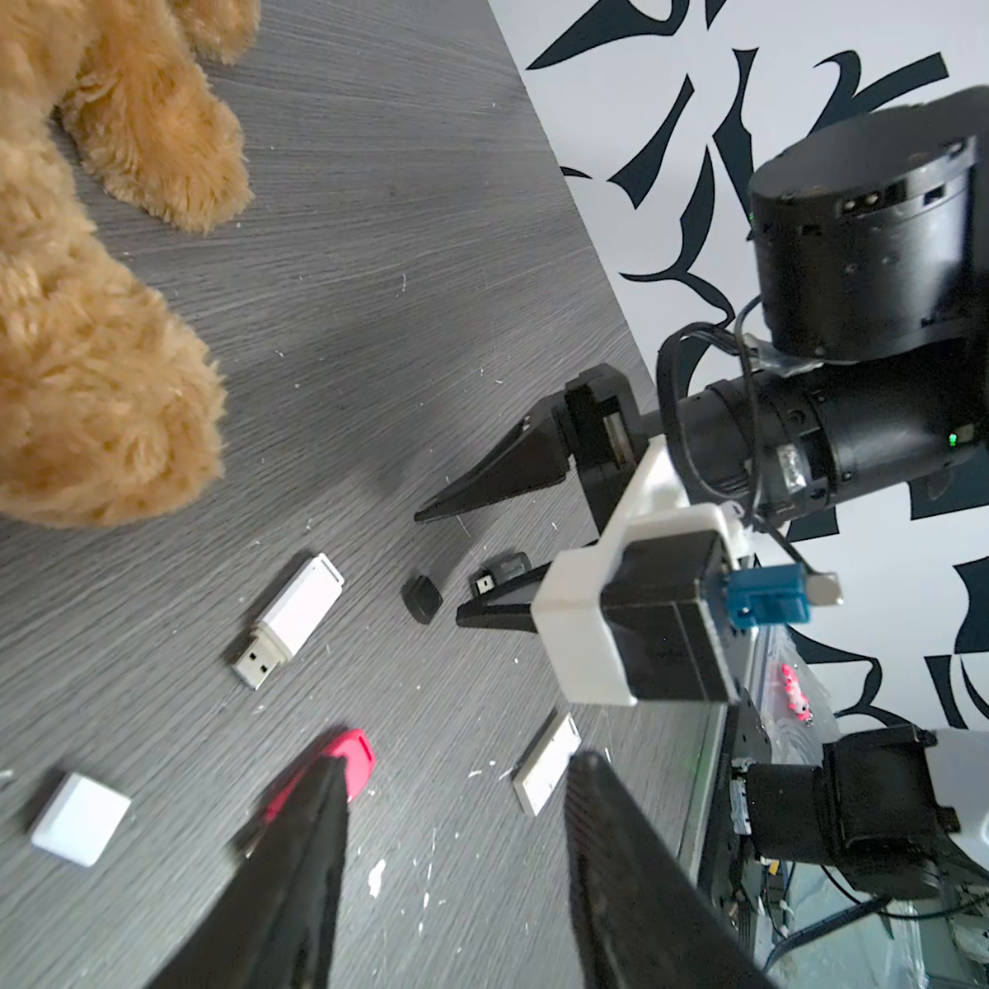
> From the camera's view, which side of the gripper, right or left, is opposite the side the white usb drive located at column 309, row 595 is on?
Right
> In image terms, which way, left or right, should the gripper shift to go from the small white cap located at column 78, row 822 over to the white usb drive?
Right
> Once the picture is rotated 180 degrees, which would have the larger top-origin y pixel value, the small white cap located at column 78, row 822 or the teddy bear?
The teddy bear
> Which edge of the image, right or left, is the teddy bear closer to than the gripper is?
Left
> Suppose both were swapped for identical balls at the same spots. Which ball would appear tinier, the white usb drive or the teddy bear?
The white usb drive
> The teddy bear would fall on which page of a book spread, right or left, if the image is printed as-is?
Left
